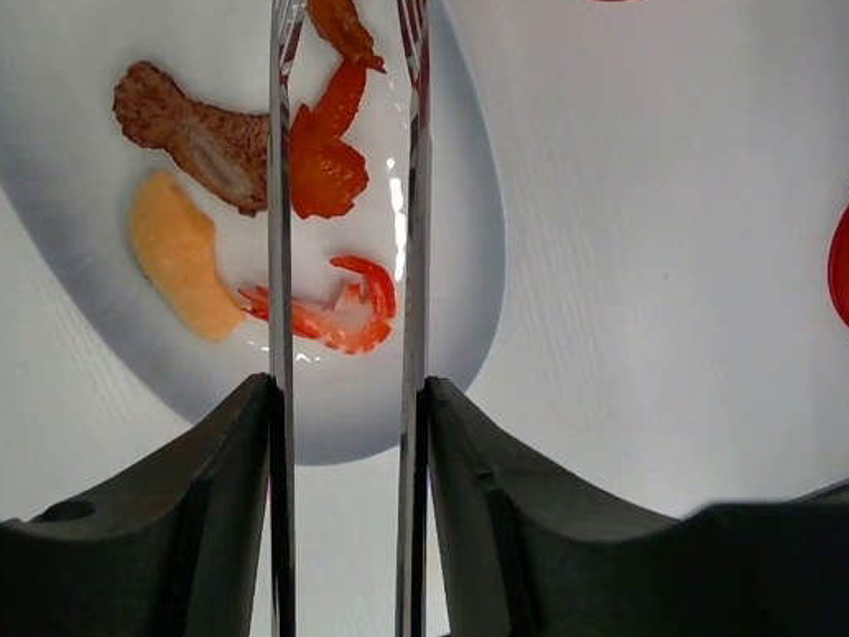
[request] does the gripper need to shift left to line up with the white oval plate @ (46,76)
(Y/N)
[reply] Y
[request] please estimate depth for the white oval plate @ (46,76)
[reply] about 0.264m
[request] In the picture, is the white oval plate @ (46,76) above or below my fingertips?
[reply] above
